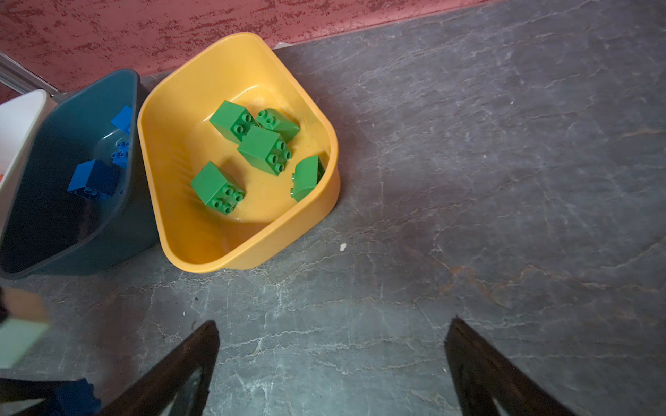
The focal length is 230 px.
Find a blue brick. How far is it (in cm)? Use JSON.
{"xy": [93, 182], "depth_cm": 30.5}
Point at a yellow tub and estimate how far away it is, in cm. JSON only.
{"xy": [237, 71], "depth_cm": 30.3}
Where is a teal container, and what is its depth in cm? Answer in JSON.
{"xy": [68, 234], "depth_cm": 29.5}
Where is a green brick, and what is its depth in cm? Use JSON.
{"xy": [218, 191], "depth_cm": 23.5}
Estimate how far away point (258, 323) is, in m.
0.210
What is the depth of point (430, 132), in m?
0.236
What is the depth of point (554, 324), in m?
0.159
